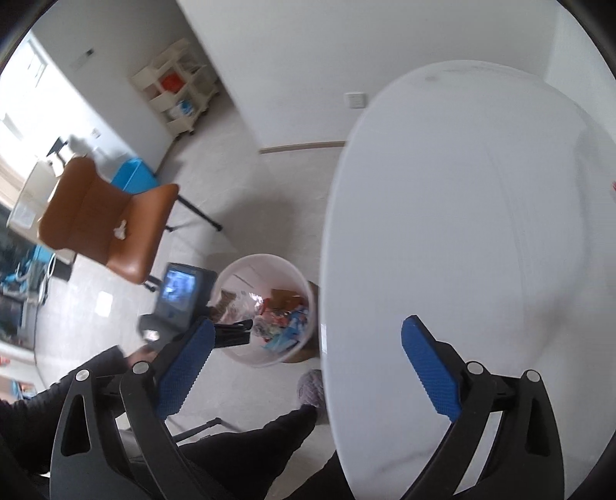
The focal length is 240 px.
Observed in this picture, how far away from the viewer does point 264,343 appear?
64.2cm

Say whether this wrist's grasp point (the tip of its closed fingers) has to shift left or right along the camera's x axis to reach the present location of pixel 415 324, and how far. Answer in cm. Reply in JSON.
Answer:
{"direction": "right", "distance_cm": 5.2}

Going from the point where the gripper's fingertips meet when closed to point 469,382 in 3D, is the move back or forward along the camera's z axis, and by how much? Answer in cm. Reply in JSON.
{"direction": "back", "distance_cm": 6.8}

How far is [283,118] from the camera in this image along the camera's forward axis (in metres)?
1.152

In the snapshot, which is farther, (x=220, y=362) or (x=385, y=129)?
(x=220, y=362)

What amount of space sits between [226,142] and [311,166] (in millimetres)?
773

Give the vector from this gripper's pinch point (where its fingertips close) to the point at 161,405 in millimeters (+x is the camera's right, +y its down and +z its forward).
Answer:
(-54, 18, -69)

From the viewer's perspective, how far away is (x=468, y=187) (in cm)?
24.8

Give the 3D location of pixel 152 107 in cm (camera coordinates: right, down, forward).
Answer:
(-134.6, -126.4, 143.1)

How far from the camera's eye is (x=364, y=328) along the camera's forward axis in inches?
8.76

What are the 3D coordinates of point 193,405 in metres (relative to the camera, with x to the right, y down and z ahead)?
(-0.596, 0.789, 0.942)

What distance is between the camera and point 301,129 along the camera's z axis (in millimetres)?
1222

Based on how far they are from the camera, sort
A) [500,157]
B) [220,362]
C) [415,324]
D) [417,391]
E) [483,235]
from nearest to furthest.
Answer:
[415,324] < [417,391] < [483,235] < [500,157] < [220,362]

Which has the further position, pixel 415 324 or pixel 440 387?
pixel 415 324

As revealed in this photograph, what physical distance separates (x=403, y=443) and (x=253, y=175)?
144.1cm

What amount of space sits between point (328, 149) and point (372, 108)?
1048mm

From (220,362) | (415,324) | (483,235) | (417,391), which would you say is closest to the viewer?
(415,324)

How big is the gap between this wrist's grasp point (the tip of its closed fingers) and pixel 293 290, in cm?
54.5

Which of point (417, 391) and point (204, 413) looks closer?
point (417, 391)

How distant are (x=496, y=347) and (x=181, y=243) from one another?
152.2cm

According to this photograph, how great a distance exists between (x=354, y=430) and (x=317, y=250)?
0.931 meters

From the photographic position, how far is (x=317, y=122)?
1162 millimetres

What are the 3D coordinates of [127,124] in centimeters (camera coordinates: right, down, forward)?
(-141.8, -101.9, 125.0)

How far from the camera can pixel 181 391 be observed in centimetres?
7.5

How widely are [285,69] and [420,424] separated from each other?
1238mm

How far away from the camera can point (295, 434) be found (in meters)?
0.568

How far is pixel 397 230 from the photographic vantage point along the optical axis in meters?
0.251
